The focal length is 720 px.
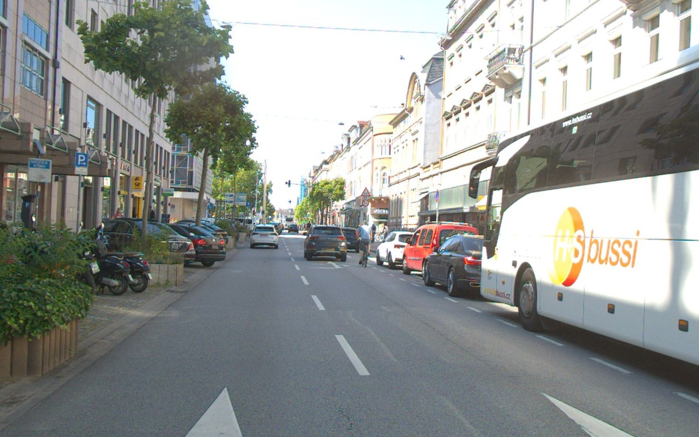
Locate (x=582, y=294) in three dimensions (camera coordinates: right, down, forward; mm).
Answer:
(3214, 1000, 10035)

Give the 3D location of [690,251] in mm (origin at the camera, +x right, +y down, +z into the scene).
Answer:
(3549, 330, 7593)

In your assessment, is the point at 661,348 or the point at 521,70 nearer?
the point at 661,348

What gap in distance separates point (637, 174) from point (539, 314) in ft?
12.0

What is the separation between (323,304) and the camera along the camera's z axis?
47.7 ft

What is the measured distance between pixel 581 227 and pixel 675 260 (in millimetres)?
2381

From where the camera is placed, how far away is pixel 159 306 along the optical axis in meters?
13.8

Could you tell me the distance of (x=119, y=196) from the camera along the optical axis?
51.6 meters

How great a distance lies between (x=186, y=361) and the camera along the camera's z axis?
8212 millimetres

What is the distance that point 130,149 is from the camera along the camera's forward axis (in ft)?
183

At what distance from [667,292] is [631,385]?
3.53 ft

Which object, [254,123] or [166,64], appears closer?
[166,64]

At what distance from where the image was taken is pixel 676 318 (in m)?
7.76

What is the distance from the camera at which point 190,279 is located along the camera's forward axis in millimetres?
20525

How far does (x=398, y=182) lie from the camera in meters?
72.2

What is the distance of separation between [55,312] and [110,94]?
4350cm

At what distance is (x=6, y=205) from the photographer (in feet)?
98.4

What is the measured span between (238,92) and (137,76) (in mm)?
13505

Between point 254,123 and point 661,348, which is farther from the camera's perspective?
point 254,123

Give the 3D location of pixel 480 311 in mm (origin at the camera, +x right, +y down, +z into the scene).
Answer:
(2625, 1777, 14552)

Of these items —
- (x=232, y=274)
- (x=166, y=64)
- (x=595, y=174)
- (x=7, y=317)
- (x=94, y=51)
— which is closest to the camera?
(x=7, y=317)

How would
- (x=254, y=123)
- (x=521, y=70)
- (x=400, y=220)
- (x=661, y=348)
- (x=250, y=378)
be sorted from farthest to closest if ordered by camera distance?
(x=400, y=220) → (x=521, y=70) → (x=254, y=123) → (x=661, y=348) → (x=250, y=378)

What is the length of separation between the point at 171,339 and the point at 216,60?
31.7ft
